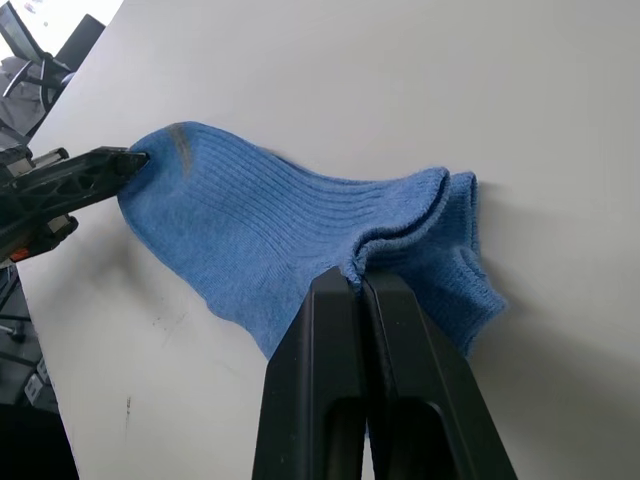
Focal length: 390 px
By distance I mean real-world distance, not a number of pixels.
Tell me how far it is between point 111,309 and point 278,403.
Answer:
Roughly 9.7 inches.
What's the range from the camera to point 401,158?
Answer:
Roughly 6.4 inches.
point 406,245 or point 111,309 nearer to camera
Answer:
Point 406,245.
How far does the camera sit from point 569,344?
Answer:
Roughly 4.3 inches.
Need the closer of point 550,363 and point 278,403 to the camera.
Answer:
Point 278,403.
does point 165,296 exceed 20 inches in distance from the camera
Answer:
Nope.
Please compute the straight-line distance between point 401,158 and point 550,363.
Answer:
Roughly 3.6 inches.
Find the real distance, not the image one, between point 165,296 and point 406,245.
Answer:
Roughly 6.9 inches.
